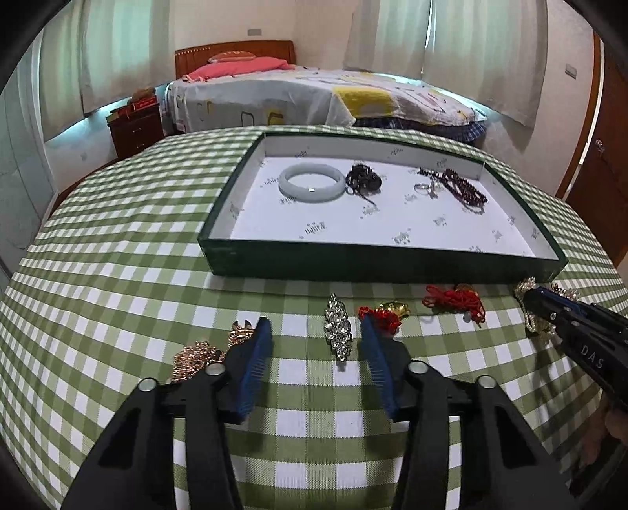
depth to the sparkly brooch @ column 338, row 332 - 12.9 centimetres
lens-to-spot at column 170, row 319 distance - 13.2 centimetres
estimated depth of the spot at column 285, row 167 - 26.9 centimetres
shallower of the spot at column 191, row 329 and the spot at column 347, row 163 - The spot at column 191, row 329
foreground pick, the spot at column 444, row 74 vs the spot at column 515, row 343 - The spot at column 515, row 343
camera-to-spot at column 428, row 325 distance - 14.0 centimetres
Distance (the sparkly brooch @ column 338, row 332, the spot at column 428, row 325) - 6.0 centimetres
